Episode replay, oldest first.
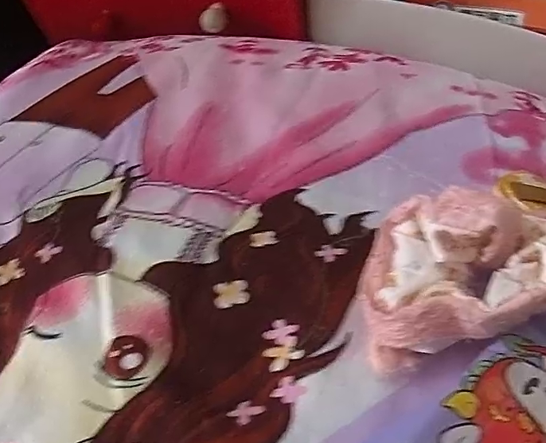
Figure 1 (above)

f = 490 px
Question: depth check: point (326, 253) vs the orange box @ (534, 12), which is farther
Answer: The orange box @ (534, 12)

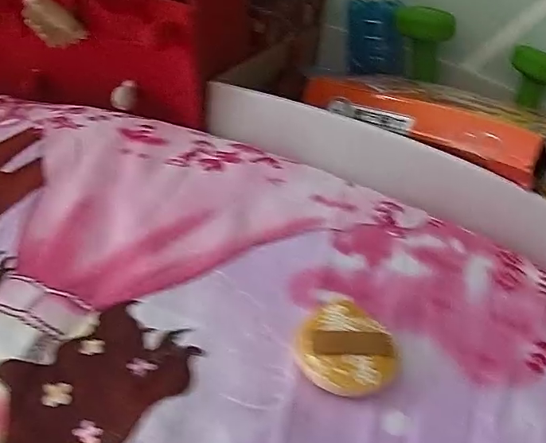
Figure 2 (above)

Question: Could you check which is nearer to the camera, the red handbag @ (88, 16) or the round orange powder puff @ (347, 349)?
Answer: The round orange powder puff

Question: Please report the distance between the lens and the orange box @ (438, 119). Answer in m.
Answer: Approx. 0.393m

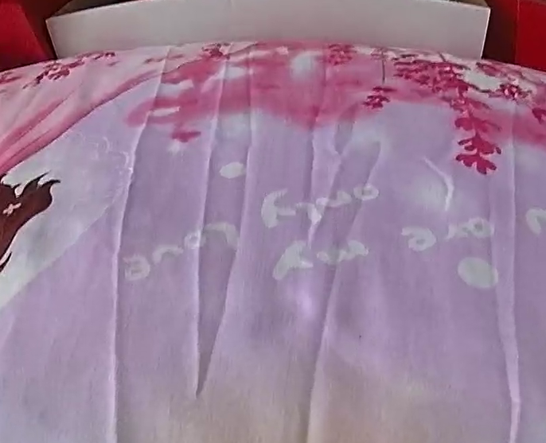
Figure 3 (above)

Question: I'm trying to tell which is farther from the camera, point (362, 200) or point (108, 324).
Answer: Point (362, 200)

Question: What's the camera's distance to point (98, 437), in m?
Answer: Approx. 0.152m

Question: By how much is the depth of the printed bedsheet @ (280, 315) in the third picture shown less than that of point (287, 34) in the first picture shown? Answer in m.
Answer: 0.213m

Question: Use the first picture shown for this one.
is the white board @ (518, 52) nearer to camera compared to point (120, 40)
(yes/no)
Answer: Yes

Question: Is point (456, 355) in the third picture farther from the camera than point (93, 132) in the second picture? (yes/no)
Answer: No

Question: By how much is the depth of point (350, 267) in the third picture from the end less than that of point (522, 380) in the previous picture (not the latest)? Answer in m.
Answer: 0.056m

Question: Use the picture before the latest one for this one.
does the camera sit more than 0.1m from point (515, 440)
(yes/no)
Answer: Yes

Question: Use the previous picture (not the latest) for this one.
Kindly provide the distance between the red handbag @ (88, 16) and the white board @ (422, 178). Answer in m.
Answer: Approx. 0.315m

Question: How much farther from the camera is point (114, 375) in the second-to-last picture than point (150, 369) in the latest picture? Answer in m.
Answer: 0.043m

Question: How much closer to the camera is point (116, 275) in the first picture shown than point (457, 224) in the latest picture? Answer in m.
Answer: 0.030m

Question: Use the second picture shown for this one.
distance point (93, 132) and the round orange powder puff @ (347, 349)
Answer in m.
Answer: Approx. 0.287m

